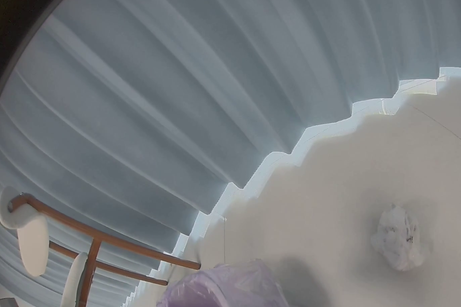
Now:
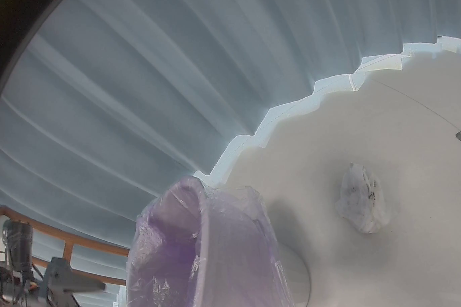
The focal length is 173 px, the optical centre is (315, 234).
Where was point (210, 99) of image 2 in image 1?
[249, 115]
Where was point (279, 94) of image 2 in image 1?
[317, 114]
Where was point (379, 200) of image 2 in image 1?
[415, 242]
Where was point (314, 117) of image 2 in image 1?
[351, 142]
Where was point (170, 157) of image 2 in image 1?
[204, 166]
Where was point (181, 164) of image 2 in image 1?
[216, 175]
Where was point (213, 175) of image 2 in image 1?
[246, 190]
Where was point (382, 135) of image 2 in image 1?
[420, 168]
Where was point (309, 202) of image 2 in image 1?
[344, 231]
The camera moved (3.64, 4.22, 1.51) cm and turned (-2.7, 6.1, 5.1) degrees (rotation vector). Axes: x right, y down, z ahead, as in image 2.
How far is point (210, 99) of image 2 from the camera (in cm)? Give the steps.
Match in image 1: (249, 115)
Lens distortion: too large to triangulate
Depth by eye ≈ 39.2 cm
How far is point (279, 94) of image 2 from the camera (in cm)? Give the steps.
Match in image 1: (317, 114)
Lens distortion: too large to triangulate
Depth by eye ≈ 48.0 cm
